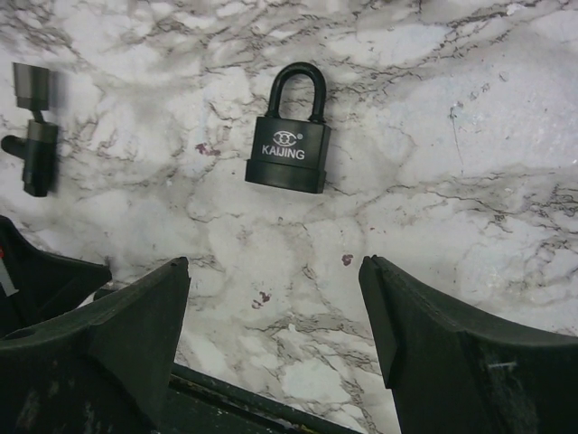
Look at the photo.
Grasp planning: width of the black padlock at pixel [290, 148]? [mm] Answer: 52 millimeters
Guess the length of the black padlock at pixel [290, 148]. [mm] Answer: 88 millimeters
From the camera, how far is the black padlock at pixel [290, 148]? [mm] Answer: 242 millimeters
